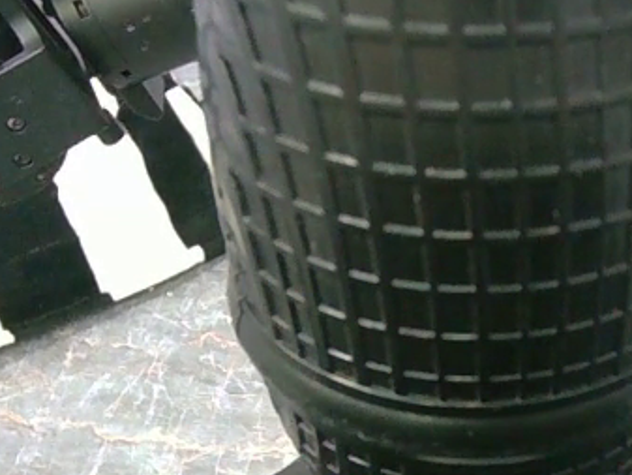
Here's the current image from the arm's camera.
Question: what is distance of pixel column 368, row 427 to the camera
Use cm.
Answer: Roughly 6.9 centimeters from the viewpoint.

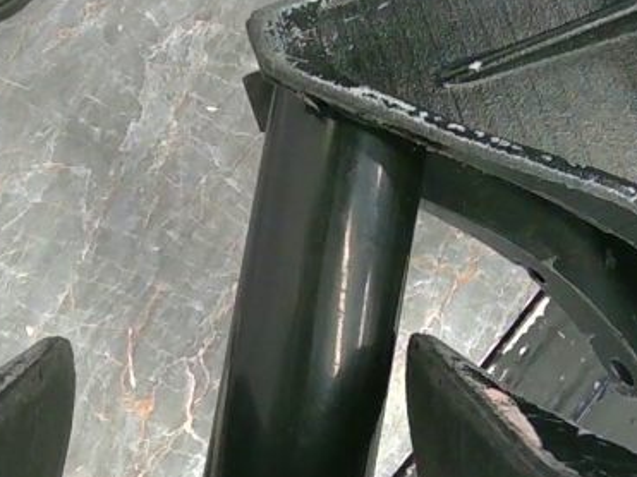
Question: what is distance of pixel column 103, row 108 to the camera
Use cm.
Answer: Roughly 43.5 centimeters from the viewpoint.

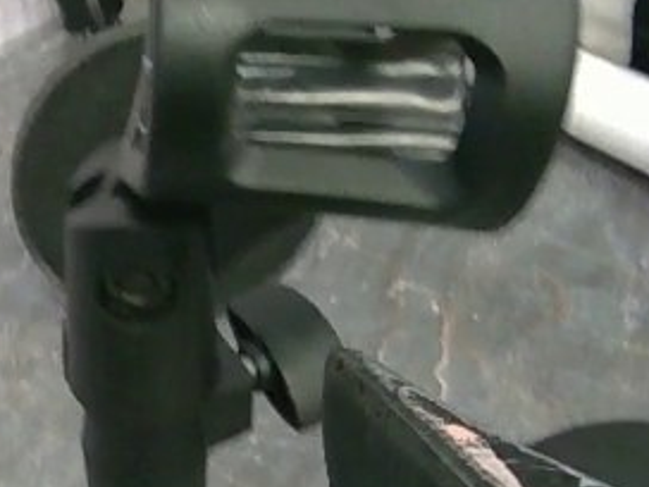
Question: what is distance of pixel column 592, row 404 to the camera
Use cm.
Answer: Roughly 37.6 centimeters from the viewpoint.

